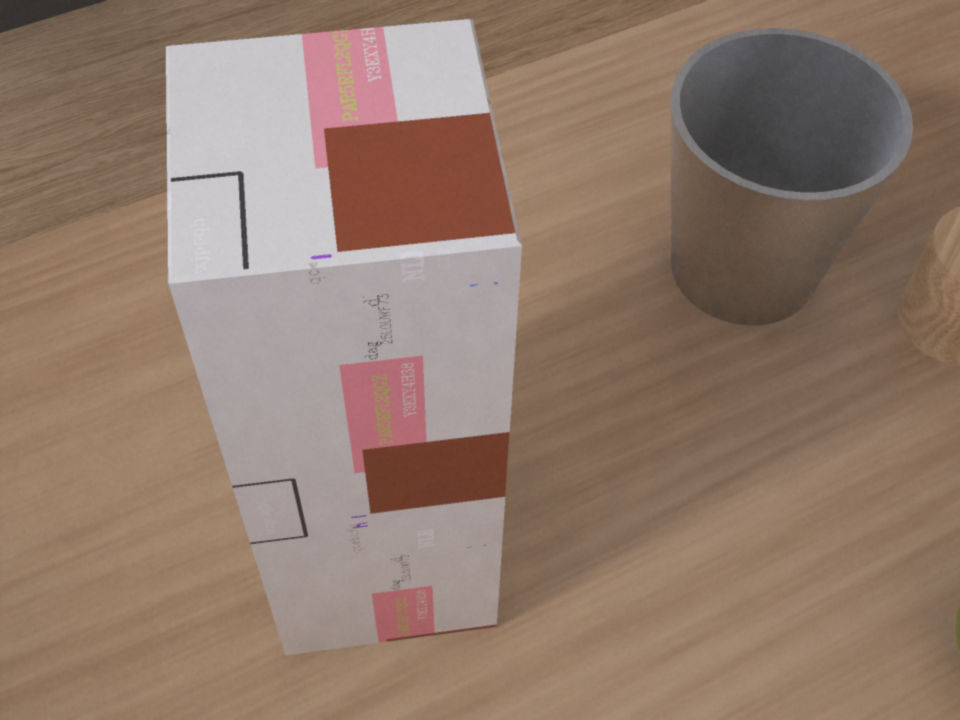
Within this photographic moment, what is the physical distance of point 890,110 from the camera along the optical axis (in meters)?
0.415

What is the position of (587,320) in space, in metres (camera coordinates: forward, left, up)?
(0.461, -0.040, 0.015)

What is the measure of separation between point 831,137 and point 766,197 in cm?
7.5

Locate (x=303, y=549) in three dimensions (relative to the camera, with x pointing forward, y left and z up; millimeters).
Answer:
(327, 47, -50)

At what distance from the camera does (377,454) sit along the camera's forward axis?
29.2cm

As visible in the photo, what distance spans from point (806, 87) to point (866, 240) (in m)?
0.075

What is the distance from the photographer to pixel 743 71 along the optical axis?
43.7cm

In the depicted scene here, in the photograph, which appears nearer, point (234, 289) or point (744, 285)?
point (234, 289)

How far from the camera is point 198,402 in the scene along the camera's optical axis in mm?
438

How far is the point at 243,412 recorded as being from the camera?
26.9 cm

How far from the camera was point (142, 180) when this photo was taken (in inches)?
65.47

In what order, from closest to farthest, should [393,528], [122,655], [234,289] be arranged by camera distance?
[234,289] < [393,528] < [122,655]

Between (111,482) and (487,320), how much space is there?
214 mm

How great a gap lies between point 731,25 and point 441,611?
0.313 metres

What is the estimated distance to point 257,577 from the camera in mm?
401

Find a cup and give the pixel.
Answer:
[783, 141]

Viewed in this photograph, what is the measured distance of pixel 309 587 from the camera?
34.7 centimetres

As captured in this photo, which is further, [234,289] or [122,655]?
[122,655]
